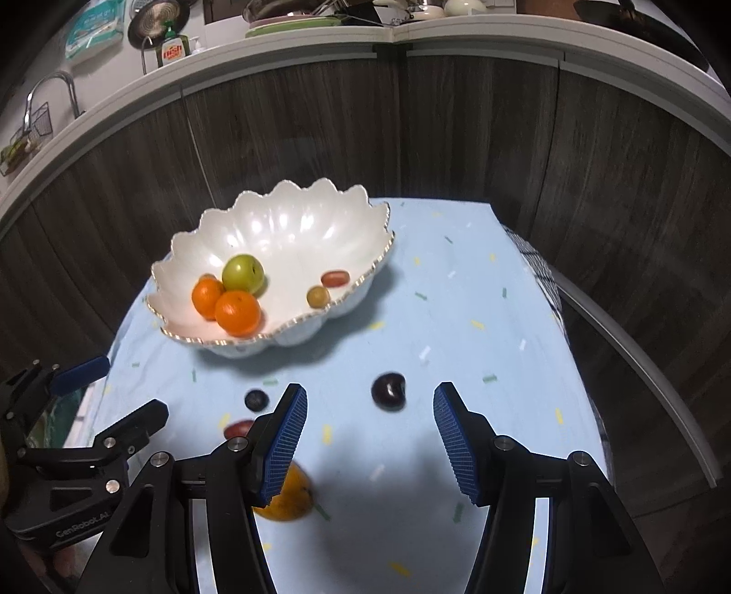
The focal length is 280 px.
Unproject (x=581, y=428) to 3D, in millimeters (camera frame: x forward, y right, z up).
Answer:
(172, 177, -94)

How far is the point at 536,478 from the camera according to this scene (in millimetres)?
61

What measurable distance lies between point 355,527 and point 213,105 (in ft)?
2.014

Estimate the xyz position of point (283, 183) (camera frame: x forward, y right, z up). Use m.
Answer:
(0.364, -0.124, 0.190)

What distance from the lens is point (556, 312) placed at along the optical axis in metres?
0.263

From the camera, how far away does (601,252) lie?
0.284 meters

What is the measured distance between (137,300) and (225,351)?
10.33 inches

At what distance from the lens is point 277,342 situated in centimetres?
21.2

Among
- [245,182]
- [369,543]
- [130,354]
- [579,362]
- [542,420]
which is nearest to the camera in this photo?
[369,543]

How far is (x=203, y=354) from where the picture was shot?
0.259 metres

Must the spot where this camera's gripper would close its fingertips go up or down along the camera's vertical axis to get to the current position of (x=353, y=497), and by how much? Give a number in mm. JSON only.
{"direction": "down", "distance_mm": 91}

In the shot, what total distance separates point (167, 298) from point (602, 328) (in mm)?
582

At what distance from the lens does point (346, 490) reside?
0.565 feet

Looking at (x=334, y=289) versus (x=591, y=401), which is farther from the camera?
(x=334, y=289)

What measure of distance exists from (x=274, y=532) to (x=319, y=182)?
15.65 inches

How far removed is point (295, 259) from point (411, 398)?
0.224 m

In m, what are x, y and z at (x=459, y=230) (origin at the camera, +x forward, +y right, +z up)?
(0.368, 0.125, 0.119)

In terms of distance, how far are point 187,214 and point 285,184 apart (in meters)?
0.259

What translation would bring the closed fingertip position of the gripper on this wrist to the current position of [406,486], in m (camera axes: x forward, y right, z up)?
(0.042, 0.025, -0.084)

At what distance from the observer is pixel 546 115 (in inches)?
10.00

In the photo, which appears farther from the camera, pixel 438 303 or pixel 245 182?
pixel 245 182

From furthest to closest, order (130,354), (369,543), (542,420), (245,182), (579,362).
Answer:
(245,182) → (579,362) → (130,354) → (542,420) → (369,543)

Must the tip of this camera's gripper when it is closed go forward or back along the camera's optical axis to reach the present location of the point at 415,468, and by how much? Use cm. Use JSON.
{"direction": "forward", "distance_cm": 5.0}

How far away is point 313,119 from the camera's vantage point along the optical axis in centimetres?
45.8

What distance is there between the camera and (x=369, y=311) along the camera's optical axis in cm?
28.5

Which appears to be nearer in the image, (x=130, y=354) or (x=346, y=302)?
(x=346, y=302)

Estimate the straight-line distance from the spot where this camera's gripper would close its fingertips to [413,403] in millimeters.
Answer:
99
